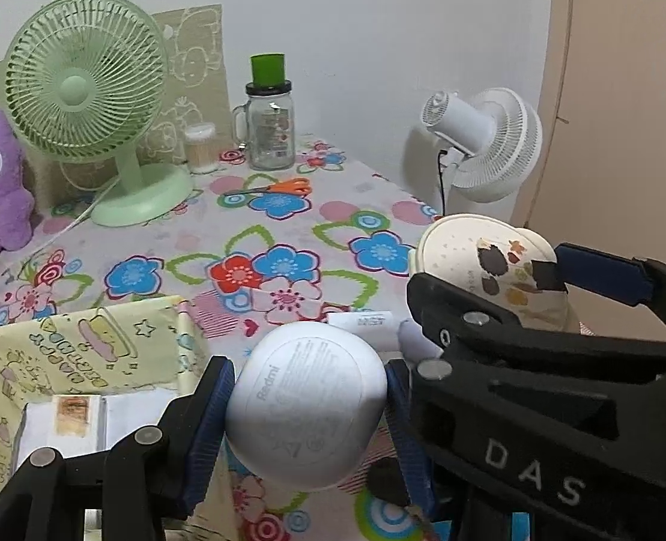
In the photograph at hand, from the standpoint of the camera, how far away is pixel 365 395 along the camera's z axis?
0.332 ft

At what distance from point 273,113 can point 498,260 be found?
0.468 m

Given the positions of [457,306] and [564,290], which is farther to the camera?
[564,290]

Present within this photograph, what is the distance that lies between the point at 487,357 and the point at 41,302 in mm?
454

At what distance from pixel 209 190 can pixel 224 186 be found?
0.025 meters

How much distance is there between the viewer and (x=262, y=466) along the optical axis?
9.5 cm

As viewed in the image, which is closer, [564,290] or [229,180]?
[564,290]

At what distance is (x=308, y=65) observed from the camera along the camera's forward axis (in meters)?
0.644

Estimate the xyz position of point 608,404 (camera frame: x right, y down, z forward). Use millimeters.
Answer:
(50, 24, 50)

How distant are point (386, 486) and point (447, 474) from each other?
0.182 metres

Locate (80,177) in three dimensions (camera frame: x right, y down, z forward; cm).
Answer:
(-43.5, -16.4, 51.9)

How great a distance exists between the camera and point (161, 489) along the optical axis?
61mm

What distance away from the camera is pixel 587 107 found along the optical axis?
879 millimetres

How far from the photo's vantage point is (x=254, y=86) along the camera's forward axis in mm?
499

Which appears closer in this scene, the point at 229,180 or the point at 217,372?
the point at 217,372

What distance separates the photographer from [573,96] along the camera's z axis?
0.911 m

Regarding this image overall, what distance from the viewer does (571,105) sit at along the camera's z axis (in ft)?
3.061
